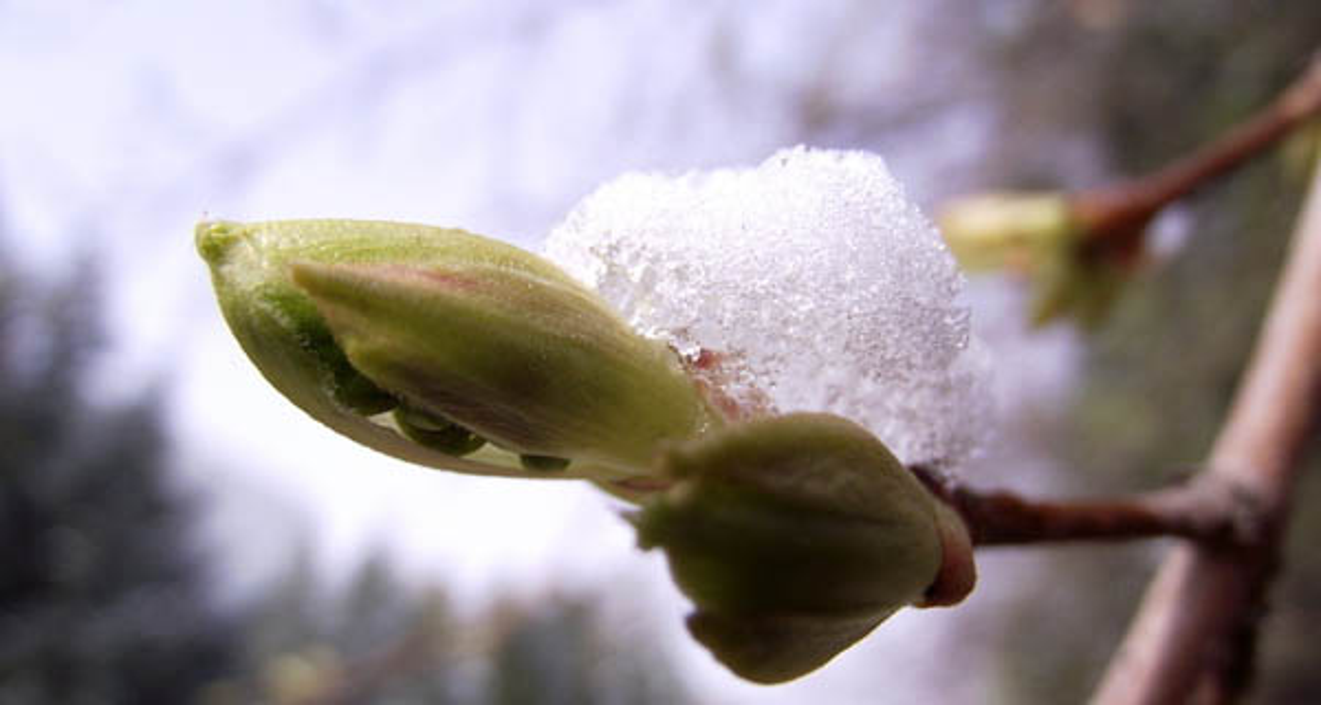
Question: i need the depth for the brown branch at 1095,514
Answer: The brown branch at 1095,514 is at a depth of 6.3 cm.

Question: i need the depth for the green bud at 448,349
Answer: The green bud at 448,349 is at a depth of 4.4 cm.

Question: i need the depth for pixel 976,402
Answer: Pixel 976,402 is at a depth of 5.9 cm.

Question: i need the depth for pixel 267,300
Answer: Pixel 267,300 is at a depth of 4.4 cm.

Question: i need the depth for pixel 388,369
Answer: Pixel 388,369 is at a depth of 4.3 cm.

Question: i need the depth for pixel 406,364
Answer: Pixel 406,364 is at a depth of 4.3 cm.

